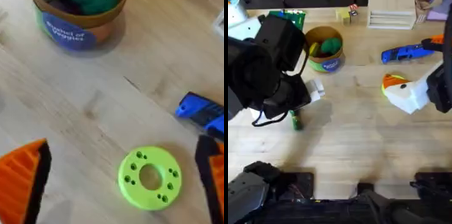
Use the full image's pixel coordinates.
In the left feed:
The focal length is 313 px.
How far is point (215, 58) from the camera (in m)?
0.533
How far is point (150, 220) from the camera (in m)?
0.429
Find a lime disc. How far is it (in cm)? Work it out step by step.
Position in the image: (150, 177)
Endpoints: (118, 178), (181, 178)
Size in pixels = 181 - 118 = 63 px
Actual size ≈ 8.9 cm
Distance from the camera = focal length * actual size / size in pixels = 313 * 8.9 / 63 = 44.2 cm
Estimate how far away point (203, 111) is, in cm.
45.8
